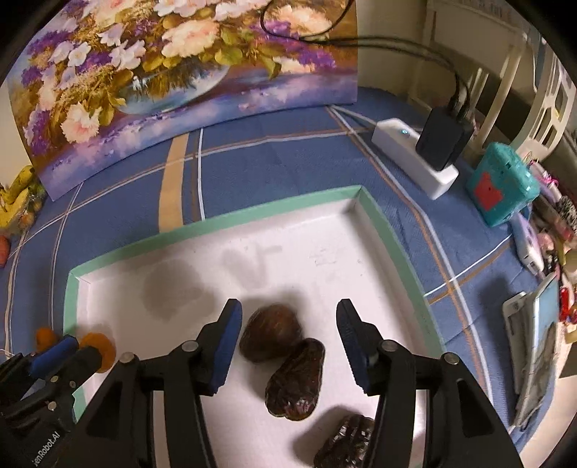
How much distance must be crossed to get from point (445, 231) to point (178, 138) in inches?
14.00

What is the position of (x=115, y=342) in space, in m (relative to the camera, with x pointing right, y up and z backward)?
(-0.148, -0.083, -0.135)

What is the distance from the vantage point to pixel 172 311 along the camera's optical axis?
5.95 inches

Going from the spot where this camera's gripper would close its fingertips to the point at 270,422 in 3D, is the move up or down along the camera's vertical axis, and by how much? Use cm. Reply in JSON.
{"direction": "down", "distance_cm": 8.2}

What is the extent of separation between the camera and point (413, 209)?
0.189m

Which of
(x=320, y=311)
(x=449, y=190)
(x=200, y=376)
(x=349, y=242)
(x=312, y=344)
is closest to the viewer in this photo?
(x=200, y=376)

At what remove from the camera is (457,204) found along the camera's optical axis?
0.201m

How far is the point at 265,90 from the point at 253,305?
0.280 m

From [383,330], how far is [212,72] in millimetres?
345

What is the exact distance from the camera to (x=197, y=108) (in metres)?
0.245

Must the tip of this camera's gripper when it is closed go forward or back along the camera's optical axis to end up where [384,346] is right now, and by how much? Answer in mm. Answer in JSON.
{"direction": "back", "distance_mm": 56}

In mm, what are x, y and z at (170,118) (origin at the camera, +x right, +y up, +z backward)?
(-164, 181, -241)

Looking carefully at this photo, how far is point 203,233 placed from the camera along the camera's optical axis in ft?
0.536

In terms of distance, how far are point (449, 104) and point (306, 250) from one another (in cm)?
20.1

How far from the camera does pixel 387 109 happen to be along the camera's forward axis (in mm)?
303

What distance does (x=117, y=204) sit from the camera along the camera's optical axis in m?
0.205

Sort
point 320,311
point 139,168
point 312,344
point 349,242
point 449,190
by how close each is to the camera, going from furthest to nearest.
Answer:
point 139,168 > point 449,190 > point 349,242 > point 320,311 > point 312,344

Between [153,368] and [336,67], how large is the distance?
0.382 meters

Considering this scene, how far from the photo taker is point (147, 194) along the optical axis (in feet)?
0.675

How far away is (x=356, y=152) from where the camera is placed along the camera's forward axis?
0.776ft

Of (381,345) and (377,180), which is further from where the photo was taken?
(377,180)

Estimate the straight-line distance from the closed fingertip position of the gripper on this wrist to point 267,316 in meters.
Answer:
0.014

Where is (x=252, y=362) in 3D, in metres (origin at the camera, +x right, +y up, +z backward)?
(-0.024, -0.078, -0.134)

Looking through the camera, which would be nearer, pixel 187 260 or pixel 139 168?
pixel 187 260

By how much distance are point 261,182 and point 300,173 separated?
0.136ft

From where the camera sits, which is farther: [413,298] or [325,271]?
[325,271]

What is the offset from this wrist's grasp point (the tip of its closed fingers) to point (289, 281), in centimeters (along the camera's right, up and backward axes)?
(0.1, 1.1, -3.4)
